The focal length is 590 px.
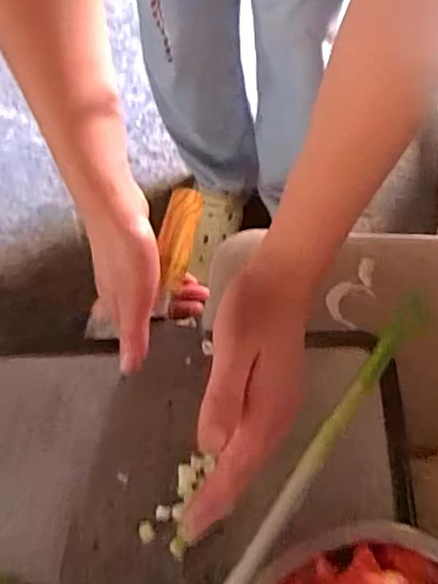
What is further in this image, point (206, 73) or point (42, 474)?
point (206, 73)

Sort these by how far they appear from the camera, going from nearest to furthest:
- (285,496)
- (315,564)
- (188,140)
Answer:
1. (315,564)
2. (285,496)
3. (188,140)

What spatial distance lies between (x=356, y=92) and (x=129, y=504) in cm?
31.5

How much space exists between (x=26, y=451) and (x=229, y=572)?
16.7 cm

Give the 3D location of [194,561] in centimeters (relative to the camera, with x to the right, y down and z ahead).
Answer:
(-1.6, 18.1, 41.9)

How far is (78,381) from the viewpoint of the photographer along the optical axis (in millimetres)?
458

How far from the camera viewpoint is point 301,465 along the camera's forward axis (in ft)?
1.42

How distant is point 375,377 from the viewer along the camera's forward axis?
45.0 cm

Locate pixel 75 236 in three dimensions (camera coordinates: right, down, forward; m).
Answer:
(-0.260, -0.104, 1.084)

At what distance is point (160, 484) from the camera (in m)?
0.43

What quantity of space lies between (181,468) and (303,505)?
90mm

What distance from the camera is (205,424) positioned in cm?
32.3

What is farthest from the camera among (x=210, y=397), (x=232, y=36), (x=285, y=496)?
(x=232, y=36)

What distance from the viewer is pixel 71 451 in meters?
0.45

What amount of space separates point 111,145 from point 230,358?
163mm

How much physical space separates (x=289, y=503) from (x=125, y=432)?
128mm

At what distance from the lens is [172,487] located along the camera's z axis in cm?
43.0

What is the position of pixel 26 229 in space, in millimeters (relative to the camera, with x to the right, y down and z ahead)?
(-349, -116, 1088)

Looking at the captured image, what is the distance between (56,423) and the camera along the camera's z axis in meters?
0.45

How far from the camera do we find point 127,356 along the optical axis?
431 millimetres

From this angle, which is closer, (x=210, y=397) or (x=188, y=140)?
(x=210, y=397)

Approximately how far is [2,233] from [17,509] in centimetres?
74.3

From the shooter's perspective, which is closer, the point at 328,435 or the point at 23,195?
the point at 328,435
